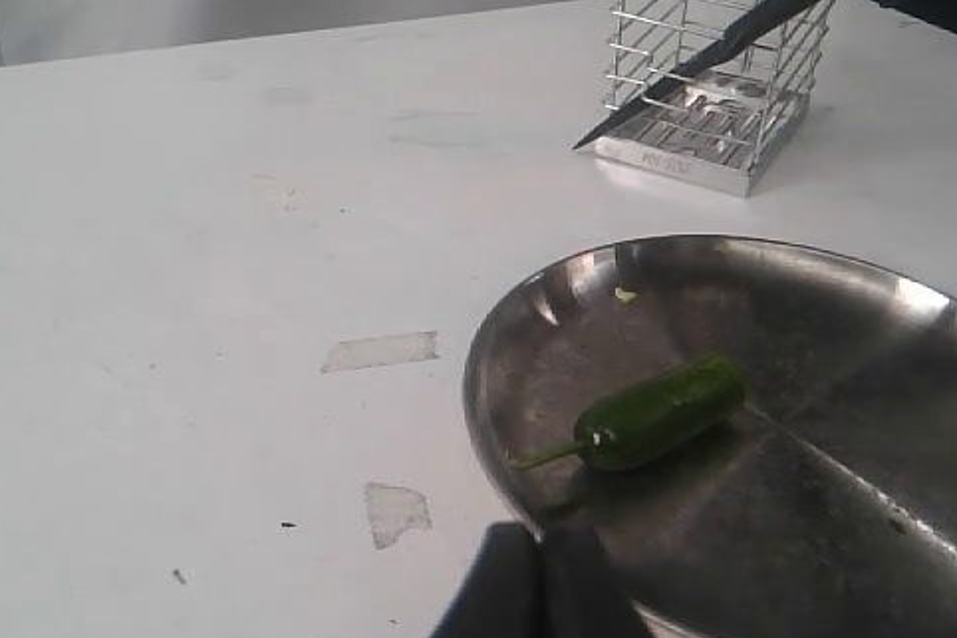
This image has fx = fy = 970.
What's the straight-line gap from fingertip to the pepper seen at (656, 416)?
24.2 centimeters from the fingertips.
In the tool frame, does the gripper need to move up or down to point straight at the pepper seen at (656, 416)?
Go down.
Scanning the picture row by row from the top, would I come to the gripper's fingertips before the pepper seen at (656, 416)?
No.
